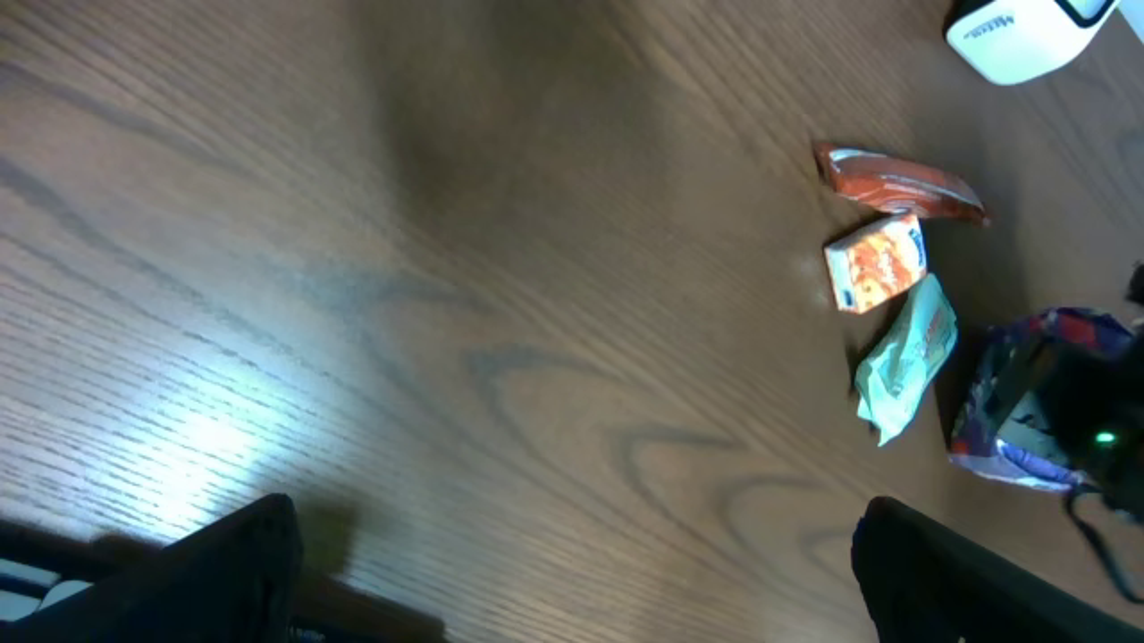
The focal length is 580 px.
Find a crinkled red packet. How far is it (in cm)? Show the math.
Pixel: (900, 186)
Opposite edges: (893, 213), (907, 161)
Span in the image = √((907 − 893)² + (213 − 161)²) = 54 px
Real span ≈ 3.8 cm
Depth = focal length × real span / span in the image = 580 × 3.8 / 54 = 40.8 cm
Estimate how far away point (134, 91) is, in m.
0.276
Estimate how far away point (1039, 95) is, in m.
0.509
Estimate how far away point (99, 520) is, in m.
0.290
